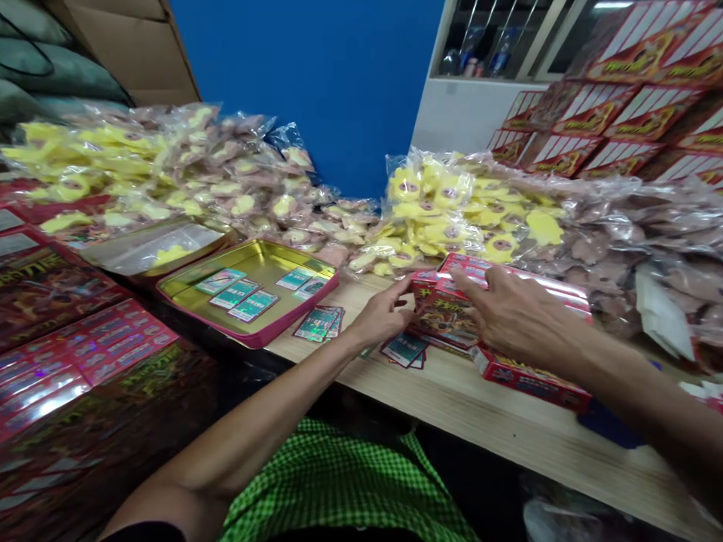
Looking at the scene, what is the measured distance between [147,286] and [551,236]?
837 mm

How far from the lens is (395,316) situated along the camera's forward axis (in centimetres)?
29.8

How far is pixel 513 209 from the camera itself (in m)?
0.57

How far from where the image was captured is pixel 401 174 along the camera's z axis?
1.655 ft

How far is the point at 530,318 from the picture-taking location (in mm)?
216

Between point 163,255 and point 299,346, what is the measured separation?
0.35 metres

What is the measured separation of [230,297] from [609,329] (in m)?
0.79

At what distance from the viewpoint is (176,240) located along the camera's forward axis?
1.621 ft

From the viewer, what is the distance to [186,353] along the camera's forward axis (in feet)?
1.29

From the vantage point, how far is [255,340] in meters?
0.39

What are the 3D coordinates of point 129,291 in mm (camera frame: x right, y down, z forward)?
(-413, 48, 421)

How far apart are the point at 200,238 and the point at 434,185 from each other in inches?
22.14

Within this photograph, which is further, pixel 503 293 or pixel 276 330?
pixel 276 330

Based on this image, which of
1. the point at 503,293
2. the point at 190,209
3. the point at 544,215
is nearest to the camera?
the point at 503,293

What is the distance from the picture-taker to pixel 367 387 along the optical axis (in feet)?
1.16

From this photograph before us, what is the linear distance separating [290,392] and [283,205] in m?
0.55

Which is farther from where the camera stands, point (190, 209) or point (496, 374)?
point (190, 209)

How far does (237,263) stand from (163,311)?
19.3cm

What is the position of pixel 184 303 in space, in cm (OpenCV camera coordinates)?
(-35.0, 8.5, 47.0)

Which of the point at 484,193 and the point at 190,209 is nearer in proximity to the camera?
the point at 484,193

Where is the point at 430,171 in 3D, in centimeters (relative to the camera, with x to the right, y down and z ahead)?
(14.4, -27.7, 49.7)

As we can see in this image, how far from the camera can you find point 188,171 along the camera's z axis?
24.61 inches

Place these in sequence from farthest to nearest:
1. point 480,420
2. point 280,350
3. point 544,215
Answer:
point 544,215 → point 280,350 → point 480,420
